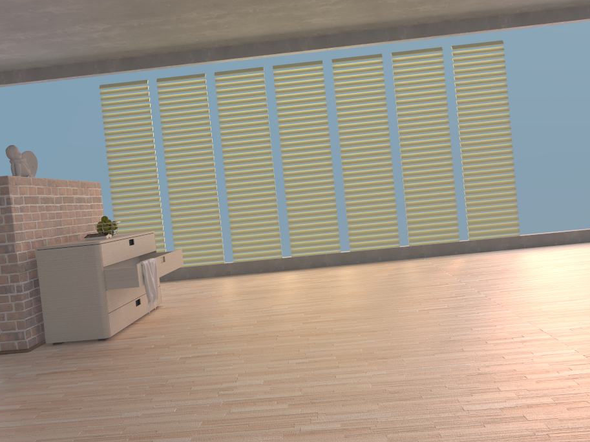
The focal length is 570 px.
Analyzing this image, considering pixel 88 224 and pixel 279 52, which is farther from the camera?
pixel 279 52

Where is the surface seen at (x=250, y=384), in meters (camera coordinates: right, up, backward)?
(-0.18, -0.68, -2.38)

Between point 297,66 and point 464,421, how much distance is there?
4.95 metres

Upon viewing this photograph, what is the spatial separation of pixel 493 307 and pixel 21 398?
2540 mm

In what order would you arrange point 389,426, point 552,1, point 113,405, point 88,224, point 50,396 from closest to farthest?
point 389,426
point 113,405
point 50,396
point 88,224
point 552,1

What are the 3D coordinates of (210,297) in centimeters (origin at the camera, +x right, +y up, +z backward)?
(-72, -65, -486)

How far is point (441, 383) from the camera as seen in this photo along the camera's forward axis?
2.17 m

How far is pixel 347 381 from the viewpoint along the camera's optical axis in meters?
2.30

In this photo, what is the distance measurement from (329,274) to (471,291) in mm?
1839

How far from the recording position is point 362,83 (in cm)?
612

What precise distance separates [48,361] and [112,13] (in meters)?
3.05

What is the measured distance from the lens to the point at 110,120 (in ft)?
20.6

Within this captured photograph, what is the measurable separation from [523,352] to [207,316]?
7.25ft

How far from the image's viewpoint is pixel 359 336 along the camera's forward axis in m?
3.01

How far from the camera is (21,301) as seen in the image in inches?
134

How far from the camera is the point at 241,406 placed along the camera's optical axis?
2126 millimetres

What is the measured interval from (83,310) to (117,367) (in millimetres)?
782

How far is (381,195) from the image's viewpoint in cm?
617

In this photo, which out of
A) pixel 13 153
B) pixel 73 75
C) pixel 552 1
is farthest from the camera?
pixel 73 75

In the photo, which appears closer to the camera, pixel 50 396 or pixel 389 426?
pixel 389 426

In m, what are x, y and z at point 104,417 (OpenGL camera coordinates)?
(-0.72, -0.74, -2.16)

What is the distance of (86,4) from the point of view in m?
4.57

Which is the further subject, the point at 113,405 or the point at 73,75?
the point at 73,75
